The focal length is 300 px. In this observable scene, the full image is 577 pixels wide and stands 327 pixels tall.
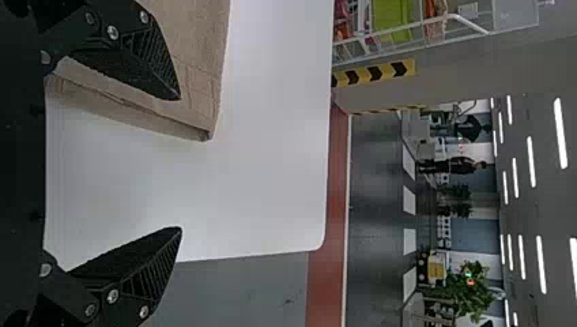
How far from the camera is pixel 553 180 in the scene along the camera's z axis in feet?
18.703

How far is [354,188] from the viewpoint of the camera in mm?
3464

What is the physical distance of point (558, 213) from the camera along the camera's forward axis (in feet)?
18.006

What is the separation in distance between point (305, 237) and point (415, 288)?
842.2 centimetres

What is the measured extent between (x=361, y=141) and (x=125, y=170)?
365.6 centimetres

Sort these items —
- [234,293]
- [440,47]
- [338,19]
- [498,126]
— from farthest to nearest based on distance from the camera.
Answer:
1. [498,126]
2. [440,47]
3. [338,19]
4. [234,293]

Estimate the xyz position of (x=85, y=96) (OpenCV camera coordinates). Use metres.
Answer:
(-0.156, -0.049, 0.219)

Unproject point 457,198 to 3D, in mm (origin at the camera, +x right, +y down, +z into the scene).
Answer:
(6689, 1460, 11914)

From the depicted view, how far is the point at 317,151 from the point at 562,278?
23.654ft

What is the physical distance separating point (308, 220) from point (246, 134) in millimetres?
225

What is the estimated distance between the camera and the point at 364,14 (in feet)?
7.178

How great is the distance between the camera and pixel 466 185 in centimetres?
1179.2

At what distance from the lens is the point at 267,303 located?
1.810 meters

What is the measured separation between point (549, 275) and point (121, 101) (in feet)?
27.756

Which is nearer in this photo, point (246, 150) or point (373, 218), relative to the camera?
point (246, 150)

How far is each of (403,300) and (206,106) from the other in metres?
6.807

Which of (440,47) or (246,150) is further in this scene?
(440,47)

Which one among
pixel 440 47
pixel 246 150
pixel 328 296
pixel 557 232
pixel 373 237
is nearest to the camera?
pixel 246 150

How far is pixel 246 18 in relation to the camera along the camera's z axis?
42.6cm

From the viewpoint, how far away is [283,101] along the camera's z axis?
50.5cm

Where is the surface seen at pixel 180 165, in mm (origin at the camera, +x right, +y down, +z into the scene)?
(-119, 3, 311)

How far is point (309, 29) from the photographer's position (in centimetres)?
60.3
